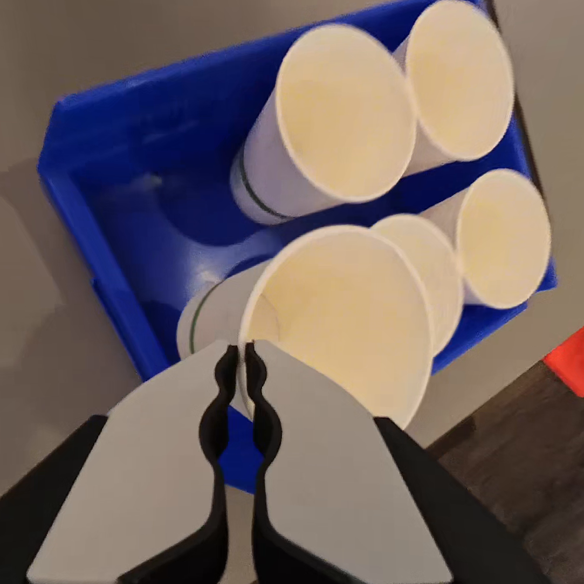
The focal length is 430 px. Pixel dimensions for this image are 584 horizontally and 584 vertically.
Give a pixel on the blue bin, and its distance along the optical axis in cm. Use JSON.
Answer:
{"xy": [130, 141], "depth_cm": 26.2}

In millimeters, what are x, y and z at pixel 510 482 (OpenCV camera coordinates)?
(777, 695, 1547)

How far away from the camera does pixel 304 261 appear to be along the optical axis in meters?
0.171

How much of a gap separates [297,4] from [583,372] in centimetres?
173.9

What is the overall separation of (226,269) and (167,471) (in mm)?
269

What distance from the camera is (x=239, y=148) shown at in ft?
1.168

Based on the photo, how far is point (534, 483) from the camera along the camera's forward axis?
160.7 cm

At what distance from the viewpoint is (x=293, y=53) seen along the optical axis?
0.829 feet

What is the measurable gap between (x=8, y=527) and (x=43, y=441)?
24.0 centimetres

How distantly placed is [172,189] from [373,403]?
0.224m

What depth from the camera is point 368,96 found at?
27.5 centimetres

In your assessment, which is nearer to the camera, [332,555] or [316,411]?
[332,555]

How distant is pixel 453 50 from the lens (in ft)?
1.016

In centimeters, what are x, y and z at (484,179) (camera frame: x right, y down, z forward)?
(12.0, -6.6, 31.3)

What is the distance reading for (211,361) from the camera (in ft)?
0.363

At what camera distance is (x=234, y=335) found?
0.143m
